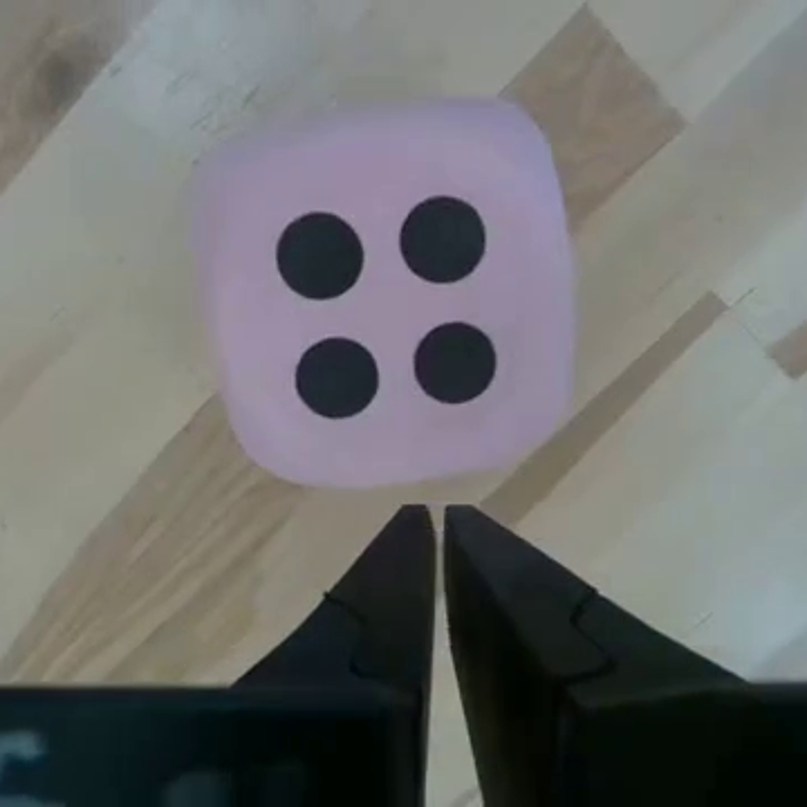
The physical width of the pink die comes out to 7.6 centimetres.
